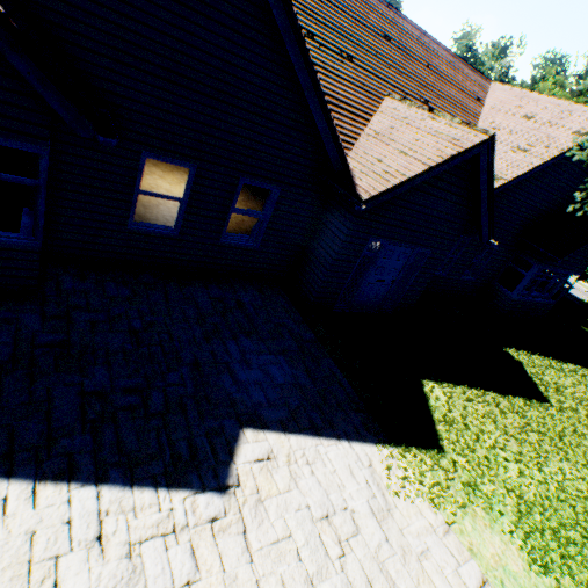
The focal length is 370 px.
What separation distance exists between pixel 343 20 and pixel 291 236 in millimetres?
6337

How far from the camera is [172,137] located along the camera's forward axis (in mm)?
6926

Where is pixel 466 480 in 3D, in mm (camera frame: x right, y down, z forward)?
(3141, 3394, 6736)

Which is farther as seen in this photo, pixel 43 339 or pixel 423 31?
pixel 423 31

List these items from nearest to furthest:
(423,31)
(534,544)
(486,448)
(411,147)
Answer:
1. (534,544)
2. (486,448)
3. (411,147)
4. (423,31)

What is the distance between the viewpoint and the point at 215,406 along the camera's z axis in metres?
5.92

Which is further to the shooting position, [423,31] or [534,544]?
[423,31]

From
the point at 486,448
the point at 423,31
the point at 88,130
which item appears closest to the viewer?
the point at 88,130

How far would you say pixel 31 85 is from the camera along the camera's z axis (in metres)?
4.36

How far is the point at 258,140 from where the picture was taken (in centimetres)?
769

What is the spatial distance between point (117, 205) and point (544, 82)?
2348 cm

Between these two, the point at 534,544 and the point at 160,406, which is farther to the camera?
the point at 534,544

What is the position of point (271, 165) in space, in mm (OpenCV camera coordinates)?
(-484, -2824, 8146)

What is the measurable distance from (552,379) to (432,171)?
8.71m

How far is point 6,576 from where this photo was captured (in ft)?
11.1

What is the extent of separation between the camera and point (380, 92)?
10505 mm

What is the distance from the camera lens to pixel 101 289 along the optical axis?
283 inches

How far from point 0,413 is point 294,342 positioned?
203 inches

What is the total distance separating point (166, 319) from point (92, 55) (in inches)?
176

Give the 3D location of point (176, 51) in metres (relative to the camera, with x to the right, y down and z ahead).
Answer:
(-1.95, -4.03, 6.17)

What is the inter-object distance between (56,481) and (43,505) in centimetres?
26

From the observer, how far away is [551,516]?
670 centimetres

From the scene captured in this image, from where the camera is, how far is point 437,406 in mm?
8218
